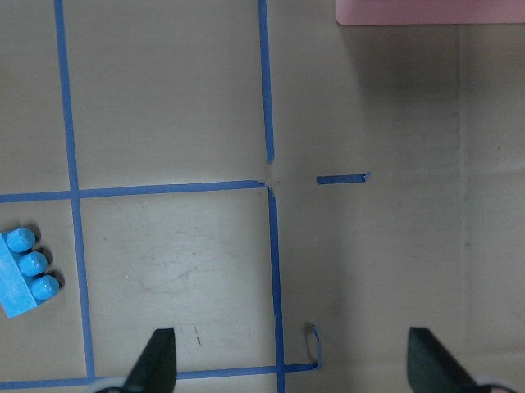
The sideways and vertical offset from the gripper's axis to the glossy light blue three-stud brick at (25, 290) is 29.4 cm left and 8.2 cm down.
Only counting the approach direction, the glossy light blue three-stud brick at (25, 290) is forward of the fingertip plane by 27.2 cm.
